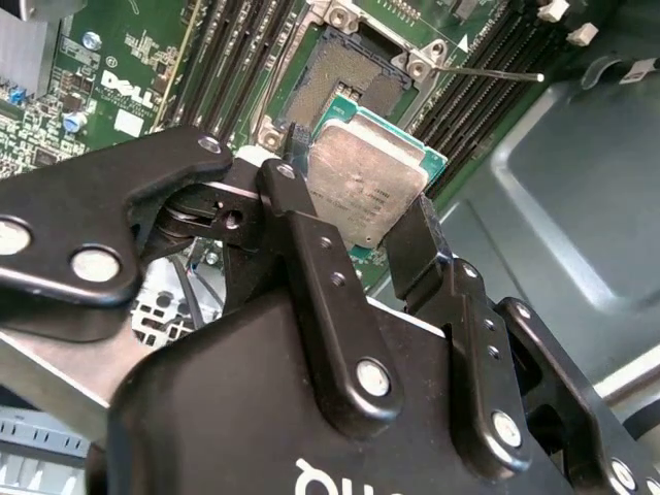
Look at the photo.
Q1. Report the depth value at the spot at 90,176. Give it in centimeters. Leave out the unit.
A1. 7

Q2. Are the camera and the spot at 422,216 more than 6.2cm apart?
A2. Yep

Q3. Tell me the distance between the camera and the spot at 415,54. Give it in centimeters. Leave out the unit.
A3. 20

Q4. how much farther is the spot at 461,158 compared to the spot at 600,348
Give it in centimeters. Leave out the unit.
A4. 10

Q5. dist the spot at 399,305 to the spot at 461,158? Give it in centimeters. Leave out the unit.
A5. 10

